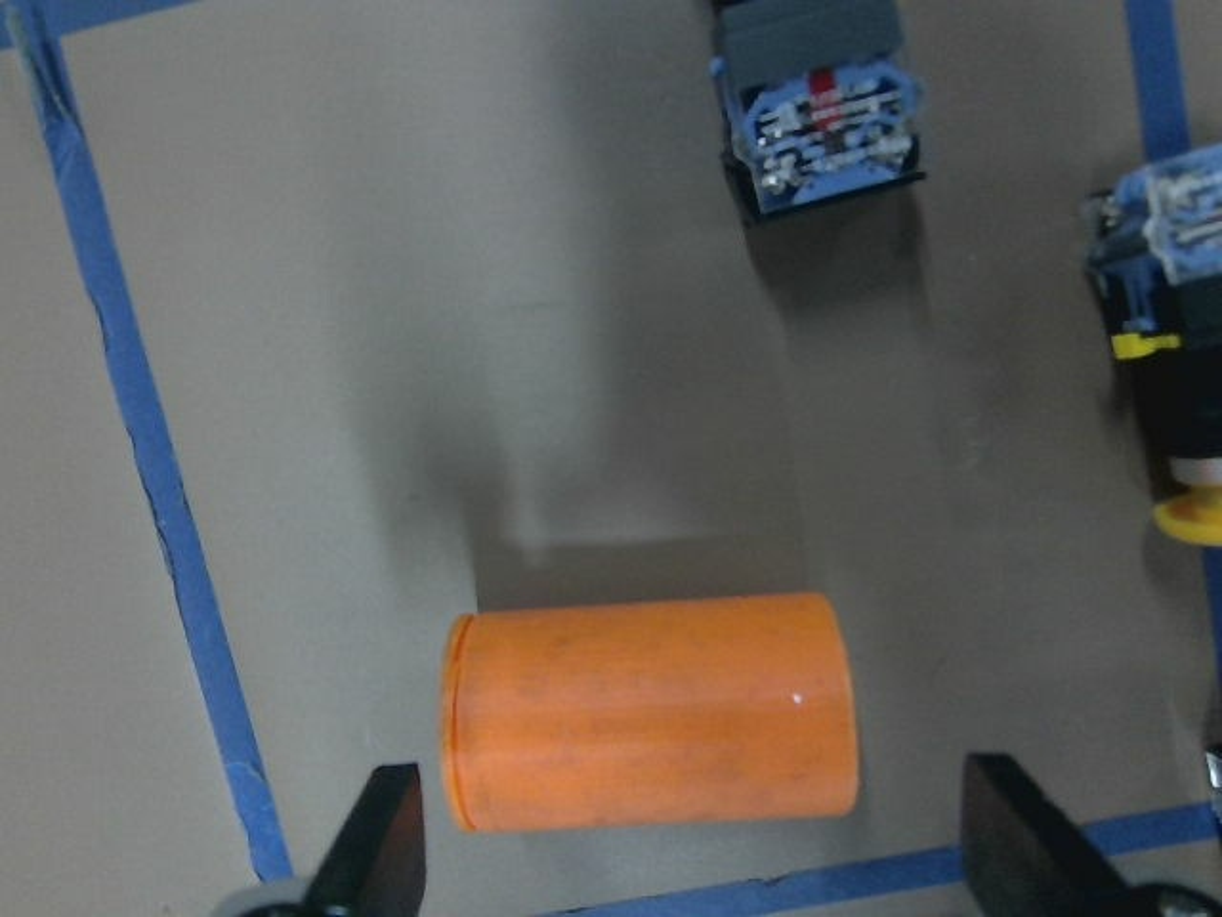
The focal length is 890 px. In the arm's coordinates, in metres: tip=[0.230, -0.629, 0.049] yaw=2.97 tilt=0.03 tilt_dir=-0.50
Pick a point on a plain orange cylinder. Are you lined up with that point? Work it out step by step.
Plain orange cylinder: at (652, 736)
Spot straight below the gripper: (683, 758)
Error right in the image ≈ -0.006 m
Error up in the image ≈ 0.004 m
Image right, in the arm's axes = (cos(yaw), sin(yaw)) = (cos(2.97), sin(2.97)) = (-0.985, 0.171)
Image up, in the arm's axes = (-sin(yaw), cos(yaw)) = (-0.171, -0.985)
Move = error right × image right + error up × image up = -0.006 × (-0.985, 0.171) + 0.004 × (-0.171, -0.985) = (0.005, -0.005) m
Goal = tip + move = (0.230, -0.629) + (0.005, -0.005) = (0.235, -0.634) m
Length of the move = √(0.005² + (-0.005)²) = 0.007 m
Lined up (within 0.02 m)? 0.007 < 0.02, so yes
